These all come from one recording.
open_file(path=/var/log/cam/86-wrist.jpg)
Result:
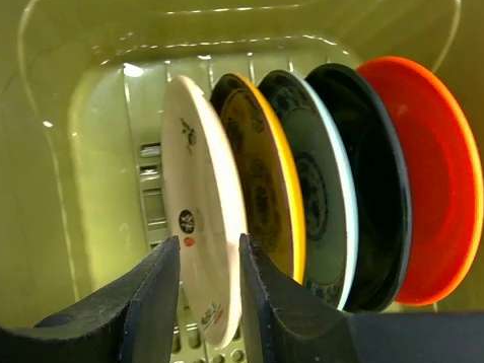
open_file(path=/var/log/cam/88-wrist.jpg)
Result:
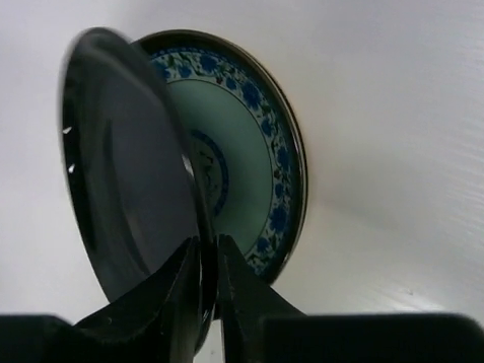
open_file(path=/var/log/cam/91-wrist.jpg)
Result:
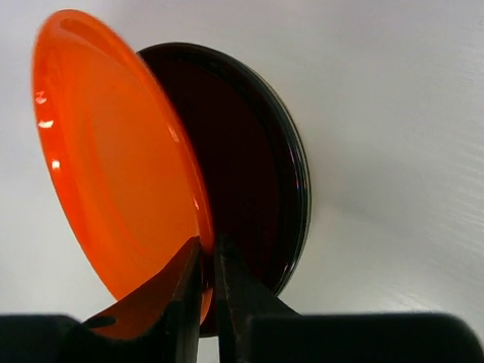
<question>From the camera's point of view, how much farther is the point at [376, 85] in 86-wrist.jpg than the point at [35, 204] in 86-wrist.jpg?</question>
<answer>1.8 inches.</answer>
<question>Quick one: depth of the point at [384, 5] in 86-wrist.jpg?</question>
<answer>10.5 inches.</answer>
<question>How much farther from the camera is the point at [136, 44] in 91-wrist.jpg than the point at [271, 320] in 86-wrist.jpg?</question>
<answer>6.8 inches.</answer>
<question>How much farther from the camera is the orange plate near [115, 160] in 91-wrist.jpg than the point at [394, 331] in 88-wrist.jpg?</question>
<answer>6.3 inches.</answer>
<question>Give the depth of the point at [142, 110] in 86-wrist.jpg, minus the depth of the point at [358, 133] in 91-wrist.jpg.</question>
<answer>4.2 inches.</answer>
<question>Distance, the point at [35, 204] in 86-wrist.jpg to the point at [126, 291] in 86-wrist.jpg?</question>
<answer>5.3 inches.</answer>
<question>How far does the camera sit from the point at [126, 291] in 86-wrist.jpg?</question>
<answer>3.6 inches.</answer>
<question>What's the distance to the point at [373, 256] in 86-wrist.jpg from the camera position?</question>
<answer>7.8 inches.</answer>
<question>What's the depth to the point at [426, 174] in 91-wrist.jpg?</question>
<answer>7.1 inches.</answer>
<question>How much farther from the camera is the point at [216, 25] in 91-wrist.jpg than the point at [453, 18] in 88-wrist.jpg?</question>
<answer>2.1 inches.</answer>
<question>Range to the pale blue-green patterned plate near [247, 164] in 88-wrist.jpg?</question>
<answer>7.7 inches.</answer>
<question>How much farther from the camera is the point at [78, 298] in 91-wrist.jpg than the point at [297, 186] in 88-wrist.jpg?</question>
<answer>4.1 inches.</answer>
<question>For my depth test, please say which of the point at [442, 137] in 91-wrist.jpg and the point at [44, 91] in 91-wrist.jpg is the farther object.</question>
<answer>The point at [44, 91] in 91-wrist.jpg.</answer>
